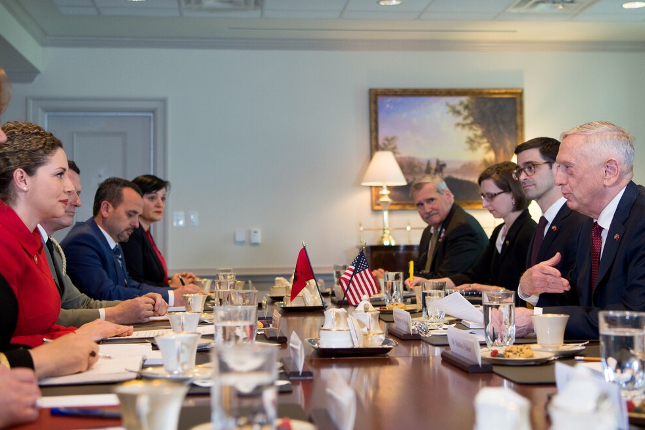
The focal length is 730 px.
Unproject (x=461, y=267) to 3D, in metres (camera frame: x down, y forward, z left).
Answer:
(0.35, 4.94, -0.94)

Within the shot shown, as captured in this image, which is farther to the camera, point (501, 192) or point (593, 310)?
point (501, 192)

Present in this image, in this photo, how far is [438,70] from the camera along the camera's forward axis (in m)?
6.67

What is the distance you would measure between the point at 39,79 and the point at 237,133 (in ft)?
5.77

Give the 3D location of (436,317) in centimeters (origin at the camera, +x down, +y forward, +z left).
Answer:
(34, 241, -37)

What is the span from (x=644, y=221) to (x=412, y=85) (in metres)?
4.56

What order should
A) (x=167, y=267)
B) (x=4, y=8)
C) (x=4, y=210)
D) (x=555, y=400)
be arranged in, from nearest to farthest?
(x=555, y=400)
(x=4, y=210)
(x=4, y=8)
(x=167, y=267)

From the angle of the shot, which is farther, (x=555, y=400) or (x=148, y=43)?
(x=148, y=43)

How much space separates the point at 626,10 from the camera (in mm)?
5827

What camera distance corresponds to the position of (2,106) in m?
1.68

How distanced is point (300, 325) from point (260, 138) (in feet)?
13.4

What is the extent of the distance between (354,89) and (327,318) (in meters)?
4.83

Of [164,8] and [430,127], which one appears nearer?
[164,8]

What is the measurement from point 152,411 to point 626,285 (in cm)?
176

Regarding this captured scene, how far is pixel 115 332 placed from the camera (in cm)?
221

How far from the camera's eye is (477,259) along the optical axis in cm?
504

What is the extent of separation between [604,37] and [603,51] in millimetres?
190

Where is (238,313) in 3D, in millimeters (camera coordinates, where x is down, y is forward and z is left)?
(228, 1694, 194)

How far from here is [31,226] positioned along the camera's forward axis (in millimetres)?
2284

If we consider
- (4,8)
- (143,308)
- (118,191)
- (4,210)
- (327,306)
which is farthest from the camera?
(4,8)

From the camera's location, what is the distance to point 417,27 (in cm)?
625

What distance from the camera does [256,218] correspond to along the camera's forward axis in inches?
255

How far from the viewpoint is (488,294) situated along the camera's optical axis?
6.17 ft
